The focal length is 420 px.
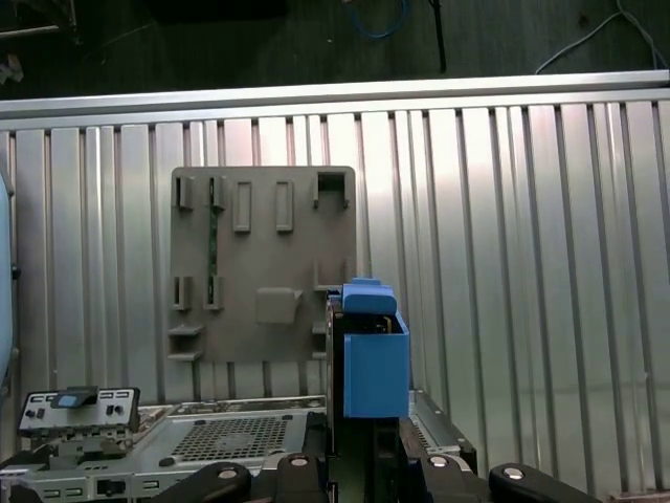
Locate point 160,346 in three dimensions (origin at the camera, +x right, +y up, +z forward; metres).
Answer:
(-0.196, -0.100, 0.461)

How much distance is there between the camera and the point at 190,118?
47.1 centimetres

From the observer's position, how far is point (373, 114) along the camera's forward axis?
1.572 feet

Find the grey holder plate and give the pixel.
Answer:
(262, 262)

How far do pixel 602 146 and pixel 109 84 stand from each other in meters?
1.388

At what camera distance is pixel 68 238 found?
0.463 metres

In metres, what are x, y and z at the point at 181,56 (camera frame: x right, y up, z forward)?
(-0.493, 0.642, 1.314)

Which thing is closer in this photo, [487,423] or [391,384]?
[391,384]

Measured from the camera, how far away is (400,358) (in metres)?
0.123

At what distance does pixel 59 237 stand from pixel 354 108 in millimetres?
366

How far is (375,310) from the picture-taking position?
0.131 m

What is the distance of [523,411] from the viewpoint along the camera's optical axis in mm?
468

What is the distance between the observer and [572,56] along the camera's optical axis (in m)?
1.365

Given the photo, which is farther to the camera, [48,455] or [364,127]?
[364,127]

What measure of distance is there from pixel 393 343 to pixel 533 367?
0.418 meters

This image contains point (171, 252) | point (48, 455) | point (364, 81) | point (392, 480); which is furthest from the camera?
point (364, 81)

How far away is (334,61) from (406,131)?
981mm

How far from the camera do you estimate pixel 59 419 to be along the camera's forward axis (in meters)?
0.324
